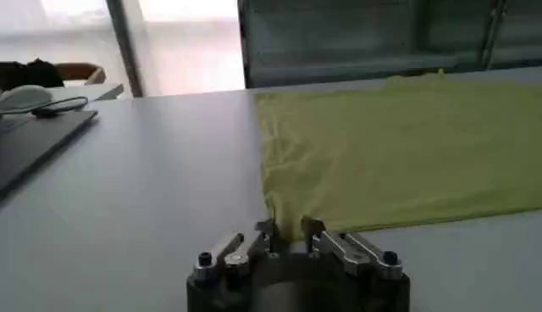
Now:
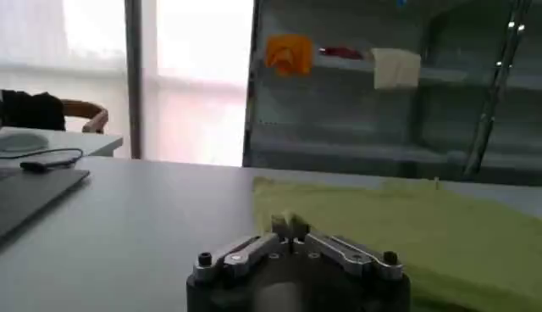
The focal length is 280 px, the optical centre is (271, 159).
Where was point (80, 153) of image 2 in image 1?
[85, 100]
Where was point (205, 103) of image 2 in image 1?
[198, 44]
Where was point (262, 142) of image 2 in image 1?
[262, 72]
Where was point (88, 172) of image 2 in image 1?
[96, 112]
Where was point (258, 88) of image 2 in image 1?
[250, 19]
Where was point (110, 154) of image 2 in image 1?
[114, 98]
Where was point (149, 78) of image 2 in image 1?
[137, 28]
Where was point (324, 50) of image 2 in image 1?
out of view
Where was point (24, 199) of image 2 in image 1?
[43, 137]
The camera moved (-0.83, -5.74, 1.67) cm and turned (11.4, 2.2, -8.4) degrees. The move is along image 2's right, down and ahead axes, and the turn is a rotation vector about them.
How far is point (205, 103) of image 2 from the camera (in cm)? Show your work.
In image 1: (198, 44)
Lens distortion: small
Without the rotation = (198, 44) rotated by (-11.4, -2.2, 8.4) degrees = (204, 95)
Disparity in y = 95 - 103 = -8 px, too small to triangulate
Depth by eye ≈ 167.8 cm
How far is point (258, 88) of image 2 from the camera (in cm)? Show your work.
In image 1: (250, 19)
Lens distortion: small
Without the rotation = (250, 19) rotated by (-11.4, -2.2, 8.4) degrees = (256, 81)
Disparity in y = 81 - 88 = -7 px, too small to triangulate
Depth by eye ≈ 146.9 cm
